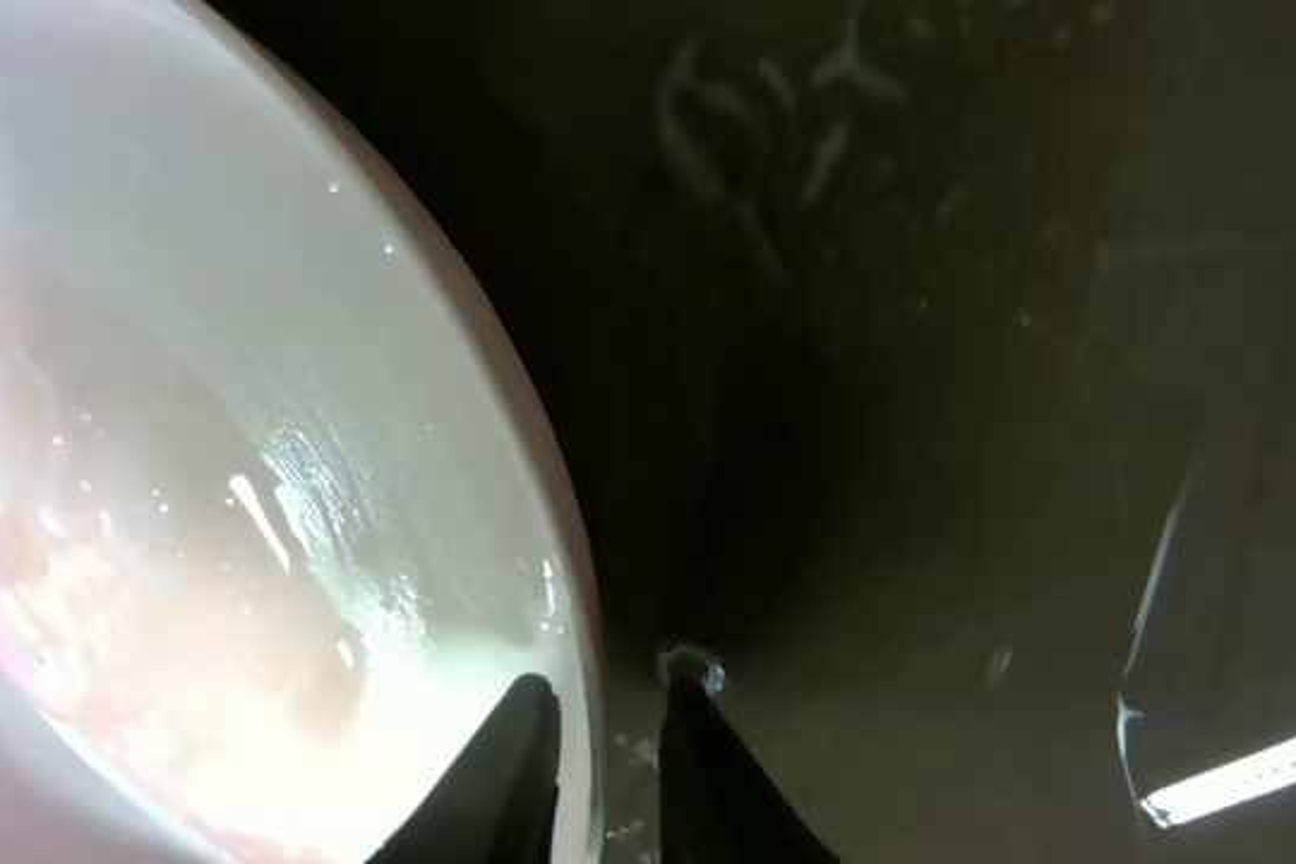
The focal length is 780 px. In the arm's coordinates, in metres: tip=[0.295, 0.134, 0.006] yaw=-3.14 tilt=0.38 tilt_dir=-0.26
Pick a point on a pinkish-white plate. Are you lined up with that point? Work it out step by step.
Pinkish-white plate: at (133, 433)
Going straight down, the gripper lands at: (638, 651)
Gap right in the image ≈ -0.089 m
Gap up in the image ≈ 0.020 m
Image right, in the arm's axes = (cos(yaw), sin(yaw)) = (cos(-3.14), sin(-3.14)) = (-1.000, -0.002)
Image up, in the arm's axes = (-sin(yaw), cos(yaw)) = (0.002, -1.000)
Move = gap right × image right + gap up × image up = -0.089 × (-1.000, -0.002) + 0.020 × (0.002, -1.000) = (0.089, -0.020) m
Target = tip + move = (0.295, 0.134) + (0.089, -0.020) = (0.384, 0.114) m
Length of the move = √(0.089² + (-0.020)²) = 0.091 m
Lined up (within 0.02 m)? 0.091 ≥ 0.02, so no
